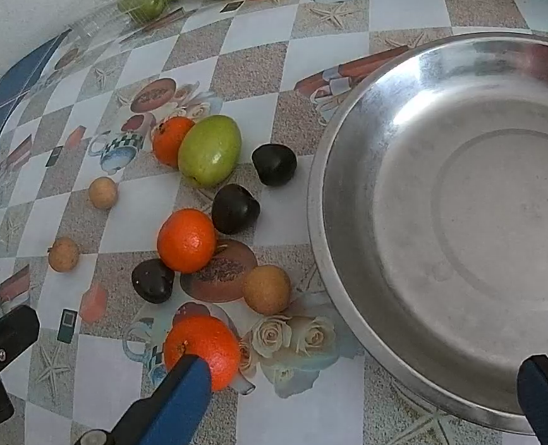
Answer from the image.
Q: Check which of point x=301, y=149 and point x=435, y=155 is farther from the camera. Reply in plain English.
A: From the camera's viewpoint, the farther of point x=301, y=149 and point x=435, y=155 is point x=301, y=149.
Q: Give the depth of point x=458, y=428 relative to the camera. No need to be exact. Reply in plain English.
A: The depth of point x=458, y=428 is 6 in.
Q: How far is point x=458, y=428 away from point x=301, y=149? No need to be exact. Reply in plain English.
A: Between point x=458, y=428 and point x=301, y=149, the distance is 7 in.
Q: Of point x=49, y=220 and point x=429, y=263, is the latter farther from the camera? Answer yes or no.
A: no
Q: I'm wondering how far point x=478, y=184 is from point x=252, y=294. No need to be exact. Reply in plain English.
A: The distance of point x=252, y=294 from point x=478, y=184 is about 5 in.
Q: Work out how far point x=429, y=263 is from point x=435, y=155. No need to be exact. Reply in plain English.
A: Point x=429, y=263 and point x=435, y=155 sit about 3 in from each other.
